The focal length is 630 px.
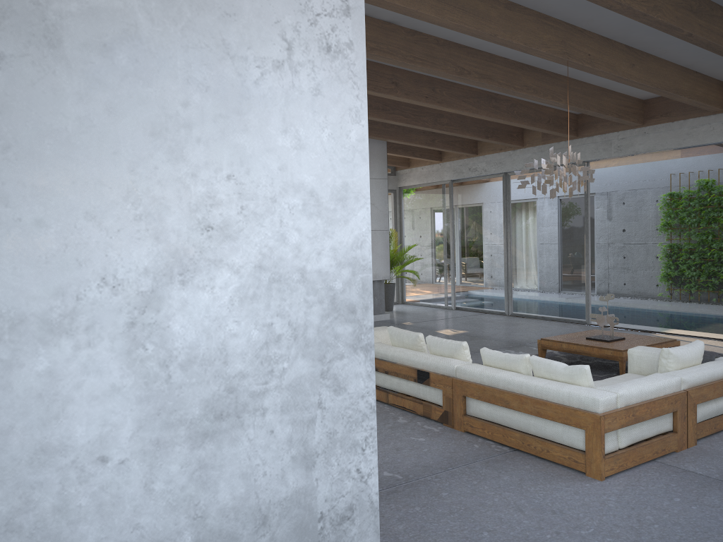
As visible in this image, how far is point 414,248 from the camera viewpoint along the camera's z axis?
1428 cm

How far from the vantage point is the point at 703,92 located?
26.5 feet

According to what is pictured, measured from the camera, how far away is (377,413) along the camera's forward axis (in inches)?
221

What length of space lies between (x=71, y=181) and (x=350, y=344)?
2.81 feet

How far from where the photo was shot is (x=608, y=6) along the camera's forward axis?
5.26 metres

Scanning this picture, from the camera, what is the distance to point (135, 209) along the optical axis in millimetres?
1483

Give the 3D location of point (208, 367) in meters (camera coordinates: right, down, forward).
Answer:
(-0.39, 0.25, 1.59)

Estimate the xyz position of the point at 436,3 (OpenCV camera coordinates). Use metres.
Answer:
(0.67, -2.40, 5.62)

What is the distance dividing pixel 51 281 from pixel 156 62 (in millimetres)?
569

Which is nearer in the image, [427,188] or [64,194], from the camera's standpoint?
[64,194]

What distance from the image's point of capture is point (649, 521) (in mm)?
3383

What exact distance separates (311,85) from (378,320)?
1023cm

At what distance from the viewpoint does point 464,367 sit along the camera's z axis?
502 cm

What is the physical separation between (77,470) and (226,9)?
3.85 feet

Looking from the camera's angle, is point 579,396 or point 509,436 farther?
point 509,436

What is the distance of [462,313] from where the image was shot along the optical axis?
41.3ft

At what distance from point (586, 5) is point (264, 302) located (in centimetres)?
579

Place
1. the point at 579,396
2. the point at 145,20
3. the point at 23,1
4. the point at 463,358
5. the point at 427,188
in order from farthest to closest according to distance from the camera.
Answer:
the point at 427,188 > the point at 463,358 > the point at 579,396 > the point at 145,20 > the point at 23,1

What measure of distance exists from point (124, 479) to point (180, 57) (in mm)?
1026

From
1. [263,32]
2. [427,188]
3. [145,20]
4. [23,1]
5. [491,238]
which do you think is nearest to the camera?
[23,1]

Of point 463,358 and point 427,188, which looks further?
point 427,188

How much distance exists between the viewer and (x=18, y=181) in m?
1.35

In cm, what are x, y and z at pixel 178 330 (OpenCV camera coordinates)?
(-45, 15, 155)
